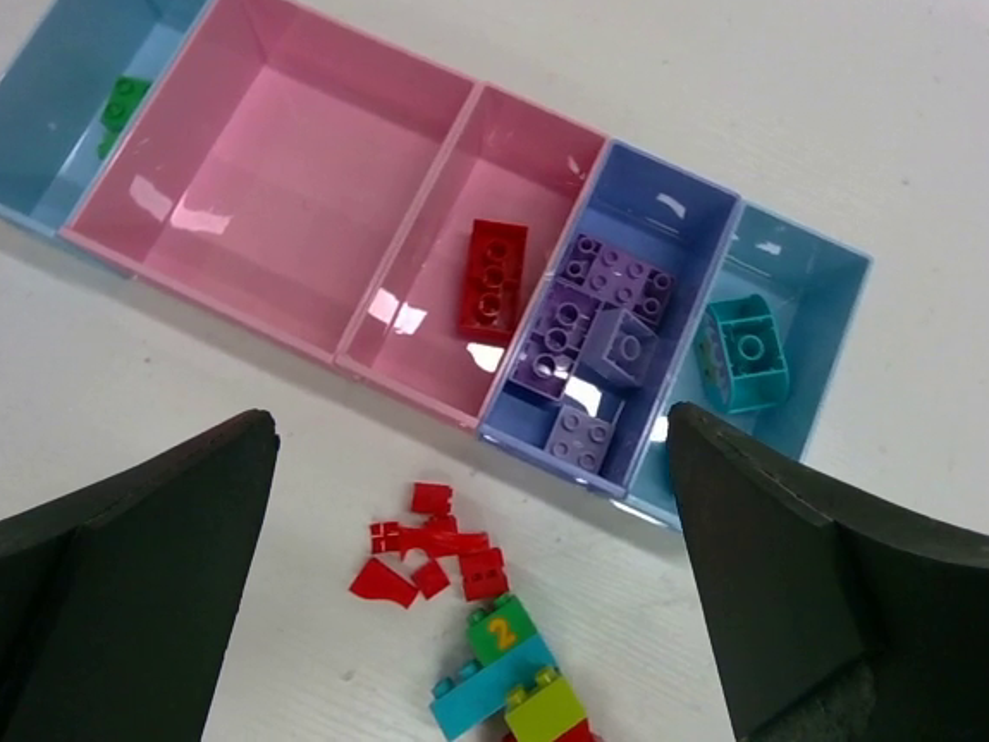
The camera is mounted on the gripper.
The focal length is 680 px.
The green brick at (496, 630) sits 23 centimetres from the gripper's fingertips.
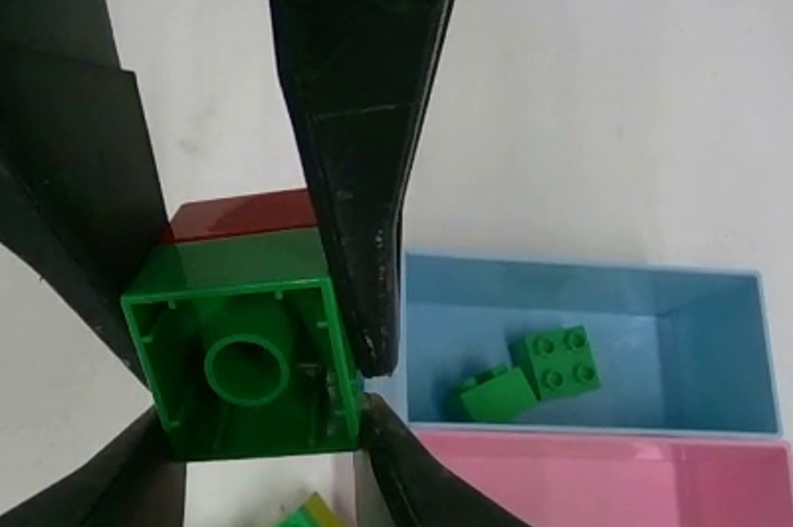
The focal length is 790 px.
The blue tray at (677, 333) sits 31 centimetres from the gripper's fingertips.
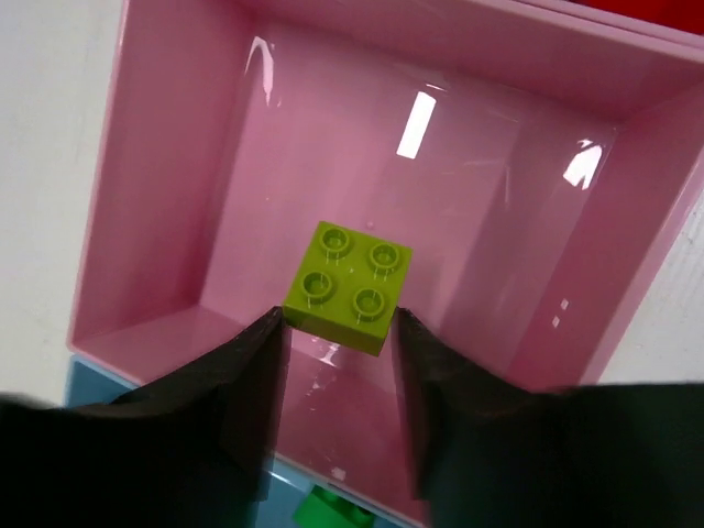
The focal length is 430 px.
The pink tray at (519, 142) sits 10 centimetres from the gripper's fingertips.
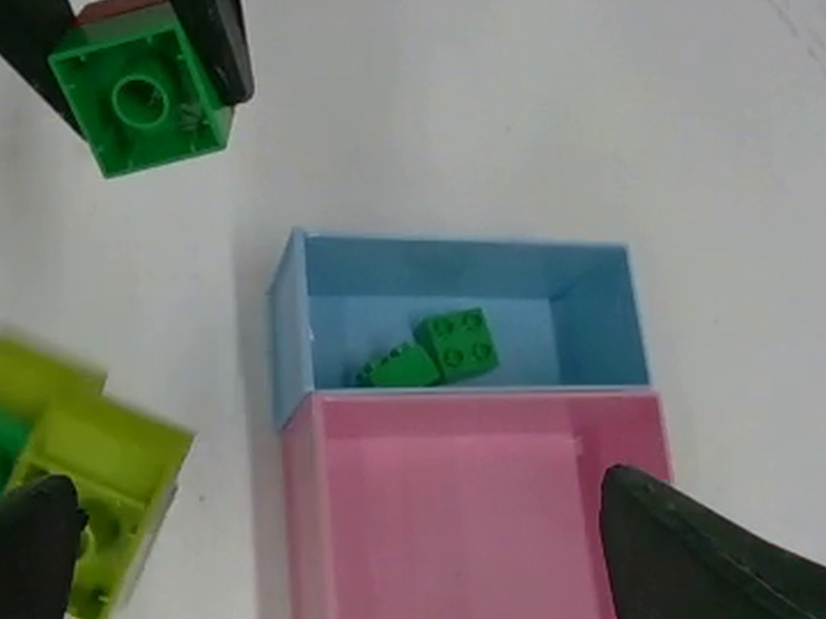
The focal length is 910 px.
The pink tray at (453, 615) sits 30 centimetres from the gripper's fingertips.
